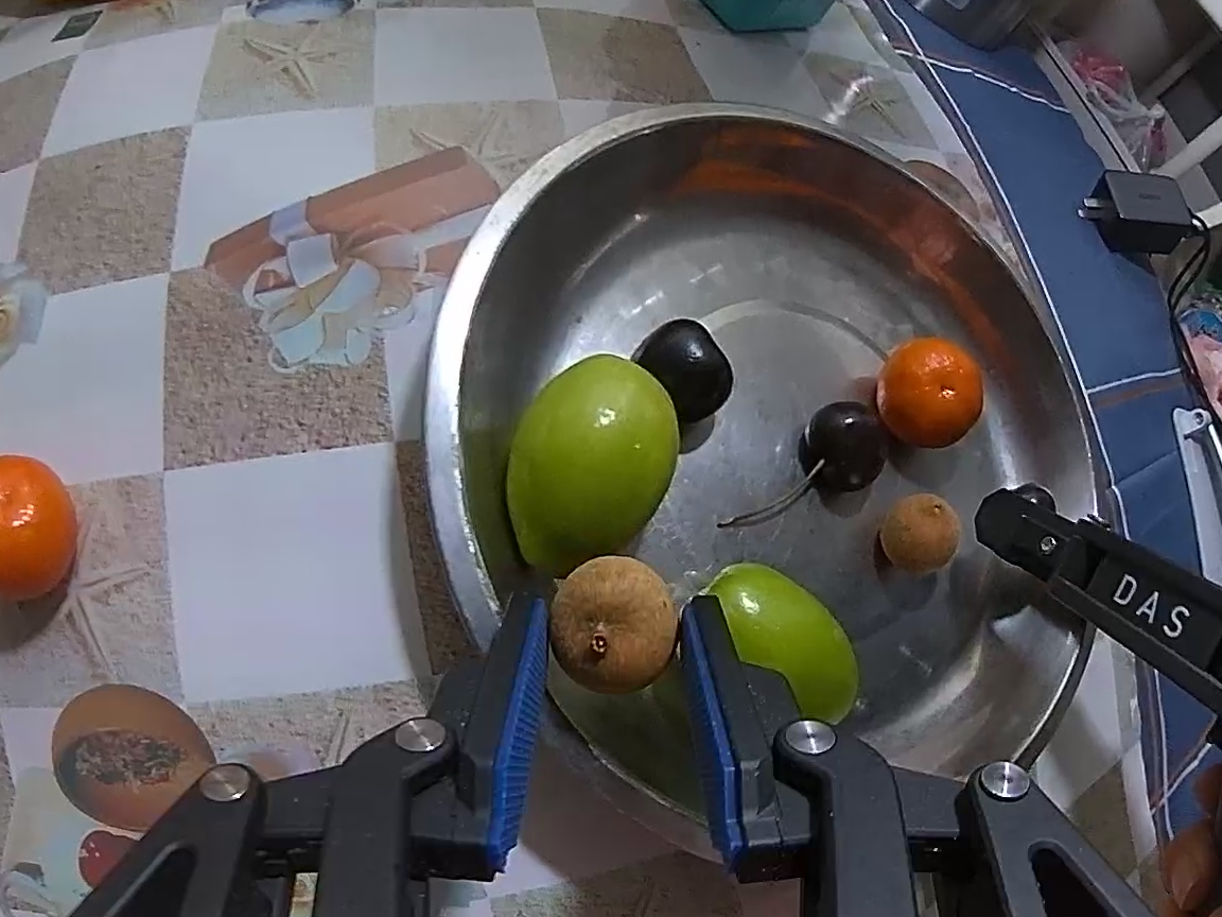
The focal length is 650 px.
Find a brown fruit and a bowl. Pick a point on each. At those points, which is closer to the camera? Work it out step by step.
Brown fruit: pixel (615, 615), depth ≈ 11.1 cm
Bowl: pixel (781, 231), depth ≈ 21.9 cm
Depths: 11.1 < 21.9
Answer: brown fruit
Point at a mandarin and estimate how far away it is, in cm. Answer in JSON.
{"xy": [927, 385], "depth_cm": 18.5}
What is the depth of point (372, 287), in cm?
17.6
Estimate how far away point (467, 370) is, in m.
0.145
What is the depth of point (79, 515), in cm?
13.4
